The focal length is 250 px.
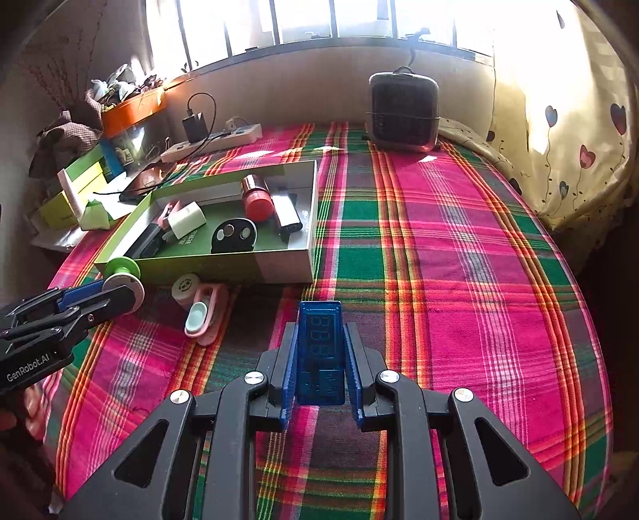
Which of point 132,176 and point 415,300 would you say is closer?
point 415,300

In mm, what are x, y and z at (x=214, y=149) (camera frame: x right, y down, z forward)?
(-227, -261, 461)

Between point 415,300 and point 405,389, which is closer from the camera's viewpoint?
point 405,389

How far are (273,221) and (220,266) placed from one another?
0.09 meters

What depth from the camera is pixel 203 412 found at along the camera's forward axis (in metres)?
0.06

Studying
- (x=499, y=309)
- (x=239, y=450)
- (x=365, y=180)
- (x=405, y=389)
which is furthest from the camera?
(x=365, y=180)

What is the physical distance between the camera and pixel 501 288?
0.16m

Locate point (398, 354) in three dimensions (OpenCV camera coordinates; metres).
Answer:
(0.051, 0.054, 0.143)

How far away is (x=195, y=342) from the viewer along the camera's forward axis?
0.528 feet

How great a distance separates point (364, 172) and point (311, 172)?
82 mm

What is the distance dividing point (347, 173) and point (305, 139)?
17.8cm

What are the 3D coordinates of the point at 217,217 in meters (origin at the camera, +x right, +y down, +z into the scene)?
(-0.116, -0.059, 0.264)

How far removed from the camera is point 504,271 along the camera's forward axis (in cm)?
17.3

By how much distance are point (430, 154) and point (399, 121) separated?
0.258 feet

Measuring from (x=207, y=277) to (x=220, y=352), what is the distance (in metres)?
0.07

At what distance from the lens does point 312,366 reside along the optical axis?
0.11m

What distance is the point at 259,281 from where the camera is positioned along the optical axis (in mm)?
190

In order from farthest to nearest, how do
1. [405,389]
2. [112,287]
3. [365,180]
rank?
[365,180]
[112,287]
[405,389]

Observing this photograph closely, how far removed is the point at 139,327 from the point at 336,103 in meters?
0.58

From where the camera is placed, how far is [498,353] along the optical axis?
0.421 feet

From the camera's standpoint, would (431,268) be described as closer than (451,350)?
No

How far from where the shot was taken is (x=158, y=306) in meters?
0.19

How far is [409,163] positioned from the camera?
32.2cm
